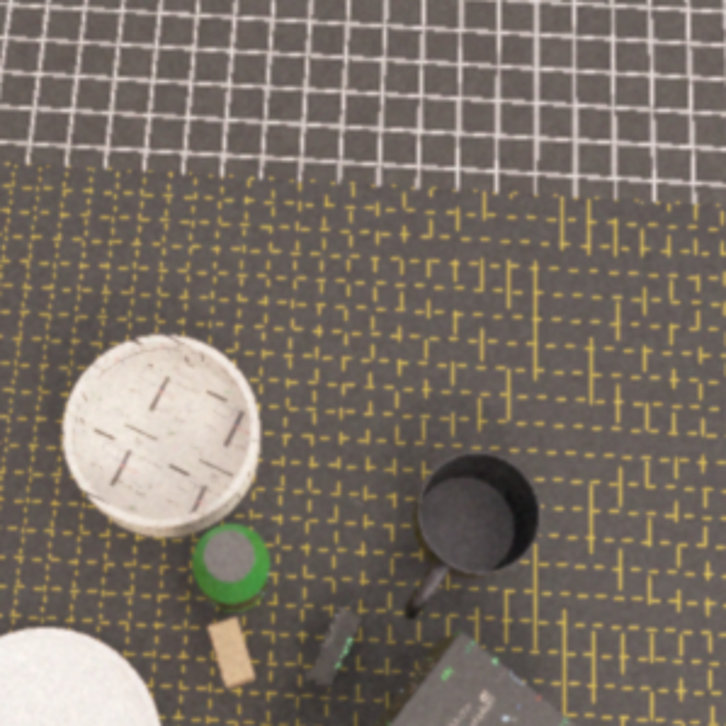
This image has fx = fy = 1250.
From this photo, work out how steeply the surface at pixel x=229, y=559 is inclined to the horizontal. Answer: 0°
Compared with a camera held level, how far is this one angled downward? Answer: 74°
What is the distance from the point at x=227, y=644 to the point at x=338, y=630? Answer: 3.5 inches
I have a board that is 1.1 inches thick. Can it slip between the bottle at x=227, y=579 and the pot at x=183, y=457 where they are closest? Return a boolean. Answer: false
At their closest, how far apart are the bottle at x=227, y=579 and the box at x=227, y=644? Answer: 0.4 inches
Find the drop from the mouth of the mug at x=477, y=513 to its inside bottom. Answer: 2.5 inches
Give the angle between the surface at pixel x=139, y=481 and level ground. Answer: 0°
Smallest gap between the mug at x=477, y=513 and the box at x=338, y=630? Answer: 1.1 inches
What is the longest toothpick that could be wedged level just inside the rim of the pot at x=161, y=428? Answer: 4.8 inches
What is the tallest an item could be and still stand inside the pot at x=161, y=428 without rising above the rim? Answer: 2.0 inches
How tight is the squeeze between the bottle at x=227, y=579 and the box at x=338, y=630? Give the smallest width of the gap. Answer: 2.0 inches
